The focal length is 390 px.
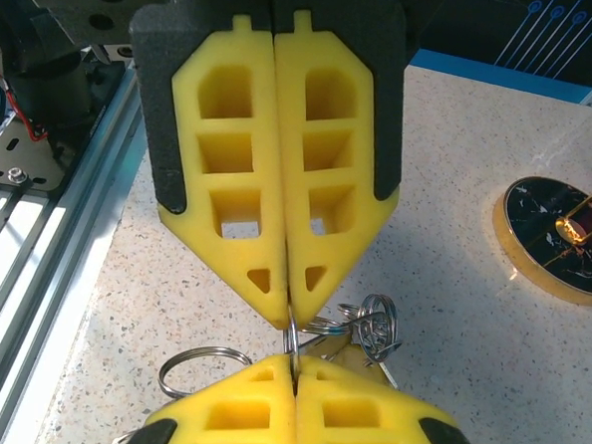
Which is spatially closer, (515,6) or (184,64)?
(184,64)

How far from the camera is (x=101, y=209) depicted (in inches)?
13.66

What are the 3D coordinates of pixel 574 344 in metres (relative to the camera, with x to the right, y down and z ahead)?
(0.261, 0.115, 0.362)

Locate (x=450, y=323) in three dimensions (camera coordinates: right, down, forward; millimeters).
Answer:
(139, 91, 349)

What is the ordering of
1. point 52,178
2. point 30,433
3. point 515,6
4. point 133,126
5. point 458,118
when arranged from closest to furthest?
point 30,433
point 52,178
point 133,126
point 458,118
point 515,6

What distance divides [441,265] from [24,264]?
1.201 ft

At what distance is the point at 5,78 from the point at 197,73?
1.082 ft

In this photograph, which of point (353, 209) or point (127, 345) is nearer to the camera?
point (353, 209)

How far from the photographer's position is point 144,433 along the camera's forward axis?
5.9cm

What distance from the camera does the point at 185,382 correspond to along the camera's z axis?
27.5 centimetres

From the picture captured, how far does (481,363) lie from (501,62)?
0.54 m

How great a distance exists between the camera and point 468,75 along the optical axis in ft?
2.06

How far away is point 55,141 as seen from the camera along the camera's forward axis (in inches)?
14.20

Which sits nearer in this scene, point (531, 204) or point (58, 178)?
point (58, 178)

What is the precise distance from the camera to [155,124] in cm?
7.5

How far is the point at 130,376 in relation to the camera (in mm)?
269

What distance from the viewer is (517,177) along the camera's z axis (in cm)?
48.8

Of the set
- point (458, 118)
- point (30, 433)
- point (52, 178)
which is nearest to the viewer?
point (30, 433)

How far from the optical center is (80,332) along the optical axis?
279mm

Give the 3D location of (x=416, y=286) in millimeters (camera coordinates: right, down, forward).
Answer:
(112, 60, 363)

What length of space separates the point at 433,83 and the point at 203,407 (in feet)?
1.96

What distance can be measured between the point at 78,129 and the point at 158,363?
0.24 m

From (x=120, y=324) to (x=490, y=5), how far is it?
654 mm
